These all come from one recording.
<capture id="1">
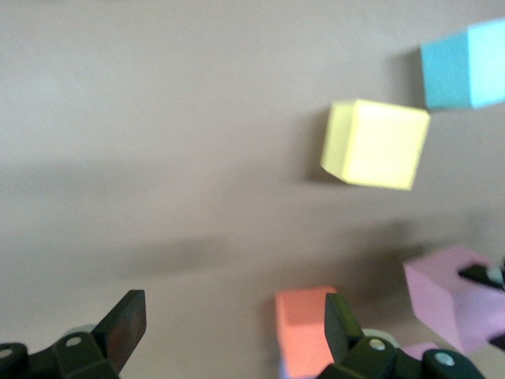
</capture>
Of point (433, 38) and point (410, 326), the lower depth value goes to point (433, 38).
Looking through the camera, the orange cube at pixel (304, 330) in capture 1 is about 0.28 meters away.
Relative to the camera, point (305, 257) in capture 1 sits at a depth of 0.33 meters.
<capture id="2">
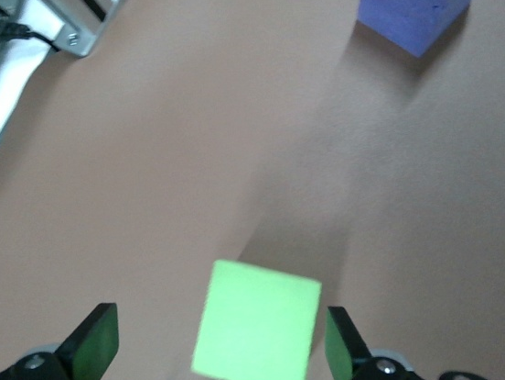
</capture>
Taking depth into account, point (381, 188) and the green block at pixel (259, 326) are 0.13 meters apart.
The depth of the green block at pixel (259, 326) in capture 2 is 0.19 meters.
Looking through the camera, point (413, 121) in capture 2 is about 0.26 meters away.
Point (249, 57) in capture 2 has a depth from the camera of 0.29 meters.
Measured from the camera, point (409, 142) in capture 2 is 0.25 meters away.
